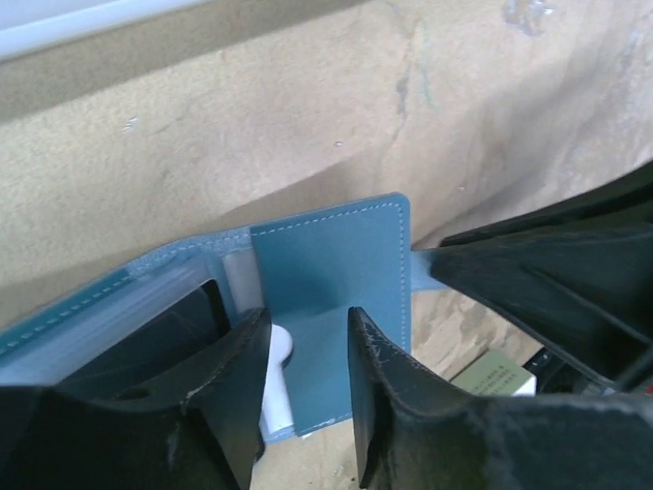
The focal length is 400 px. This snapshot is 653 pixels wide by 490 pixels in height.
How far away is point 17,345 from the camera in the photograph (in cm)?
10.2

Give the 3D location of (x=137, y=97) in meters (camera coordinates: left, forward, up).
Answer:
(0.053, 0.112, 0.041)

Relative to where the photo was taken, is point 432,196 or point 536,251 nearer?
point 536,251

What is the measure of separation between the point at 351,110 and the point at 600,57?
0.180m

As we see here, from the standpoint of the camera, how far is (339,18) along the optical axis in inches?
5.39

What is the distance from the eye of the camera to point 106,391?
0.119m

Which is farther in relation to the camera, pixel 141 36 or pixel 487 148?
pixel 487 148

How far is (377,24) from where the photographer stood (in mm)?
145

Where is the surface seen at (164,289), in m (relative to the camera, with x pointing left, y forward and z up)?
(0.050, 0.124, -0.014)

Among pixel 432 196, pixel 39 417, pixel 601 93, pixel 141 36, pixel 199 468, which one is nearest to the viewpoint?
pixel 39 417

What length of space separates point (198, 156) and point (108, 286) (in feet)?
0.155

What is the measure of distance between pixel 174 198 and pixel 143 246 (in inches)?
0.70

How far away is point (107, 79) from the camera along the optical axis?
10.7 cm

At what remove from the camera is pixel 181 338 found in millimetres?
135

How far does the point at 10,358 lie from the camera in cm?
9.9

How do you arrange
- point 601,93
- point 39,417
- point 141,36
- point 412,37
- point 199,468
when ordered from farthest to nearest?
1. point 601,93
2. point 412,37
3. point 141,36
4. point 199,468
5. point 39,417

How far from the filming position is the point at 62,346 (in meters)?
0.105

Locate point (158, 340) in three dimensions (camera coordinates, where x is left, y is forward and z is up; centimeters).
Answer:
(5.4, 12.9, -3.1)

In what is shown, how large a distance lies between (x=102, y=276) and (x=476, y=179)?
0.172 metres

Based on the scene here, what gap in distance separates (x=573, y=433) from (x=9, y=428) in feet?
0.143

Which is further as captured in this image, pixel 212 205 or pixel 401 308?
pixel 401 308

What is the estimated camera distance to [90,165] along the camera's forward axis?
0.364ft
